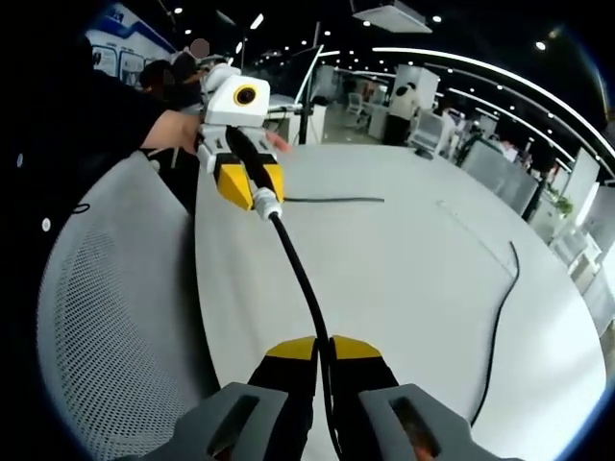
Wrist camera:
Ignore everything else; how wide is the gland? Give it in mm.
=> 21 mm
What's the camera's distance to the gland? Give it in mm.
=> 155 mm
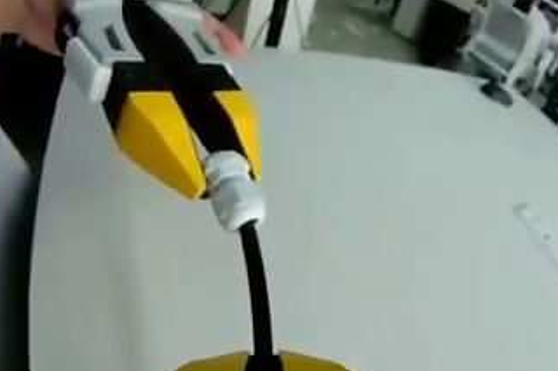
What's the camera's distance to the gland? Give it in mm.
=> 139 mm
